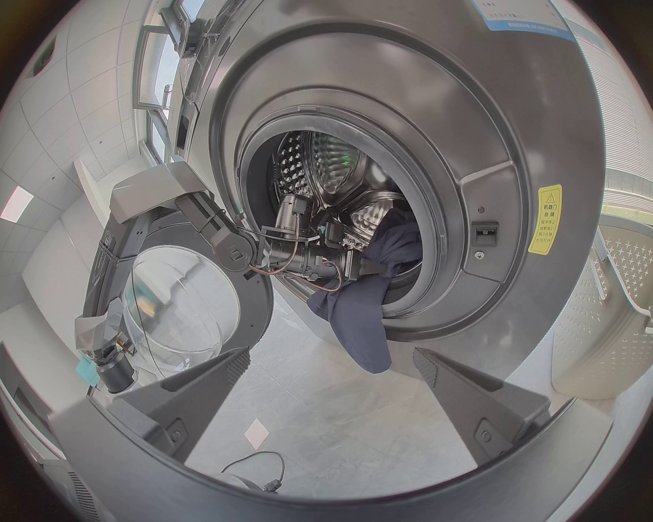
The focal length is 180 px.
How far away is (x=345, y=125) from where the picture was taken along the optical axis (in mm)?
118

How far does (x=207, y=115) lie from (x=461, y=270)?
1.220 feet

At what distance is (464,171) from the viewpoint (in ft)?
0.313

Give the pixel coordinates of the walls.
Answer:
(54, 123)

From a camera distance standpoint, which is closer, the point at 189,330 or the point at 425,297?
the point at 425,297

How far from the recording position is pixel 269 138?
164mm

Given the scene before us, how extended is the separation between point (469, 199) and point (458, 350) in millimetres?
239

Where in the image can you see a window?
[154, 67]

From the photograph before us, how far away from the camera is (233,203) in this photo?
32.4cm

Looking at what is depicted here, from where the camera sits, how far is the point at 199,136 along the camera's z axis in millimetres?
218

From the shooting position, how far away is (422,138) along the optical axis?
0.098m

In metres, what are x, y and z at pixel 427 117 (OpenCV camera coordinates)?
(0.066, -0.094, 0.085)

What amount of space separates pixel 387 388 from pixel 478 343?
1.157 ft

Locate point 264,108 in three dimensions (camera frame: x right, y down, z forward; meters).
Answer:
(-0.065, -0.158, 0.142)

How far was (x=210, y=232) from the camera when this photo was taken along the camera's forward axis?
208mm

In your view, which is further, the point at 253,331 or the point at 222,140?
the point at 253,331

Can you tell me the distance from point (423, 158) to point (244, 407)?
88.7 cm

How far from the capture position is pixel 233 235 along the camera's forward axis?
212 millimetres
